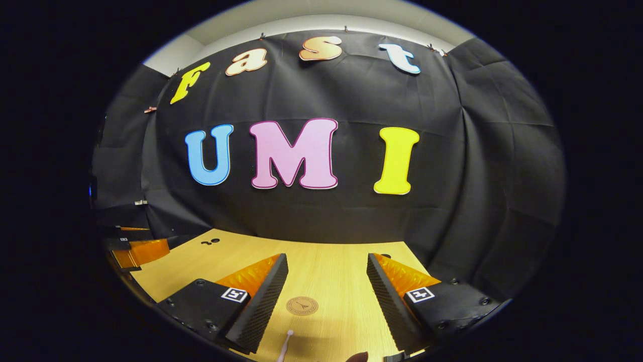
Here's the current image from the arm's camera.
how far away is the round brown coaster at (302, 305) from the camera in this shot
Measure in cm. 32.4 centimeters
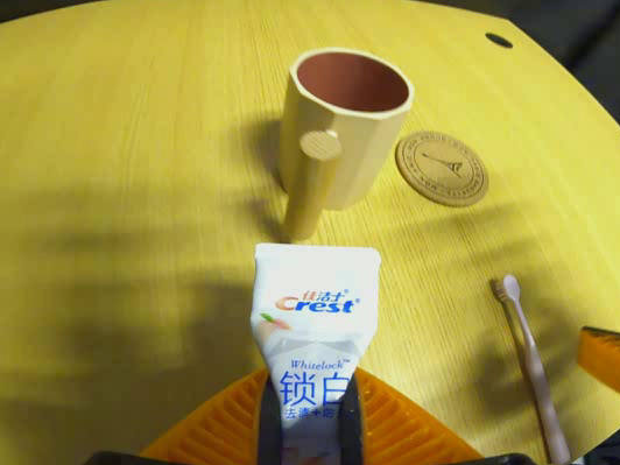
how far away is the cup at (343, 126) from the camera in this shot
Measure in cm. 19.9 centimeters
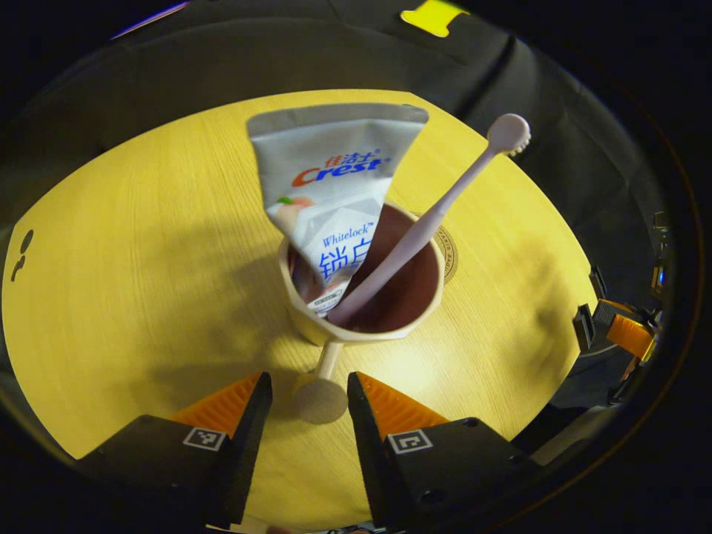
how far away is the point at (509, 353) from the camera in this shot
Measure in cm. 22.3 centimeters
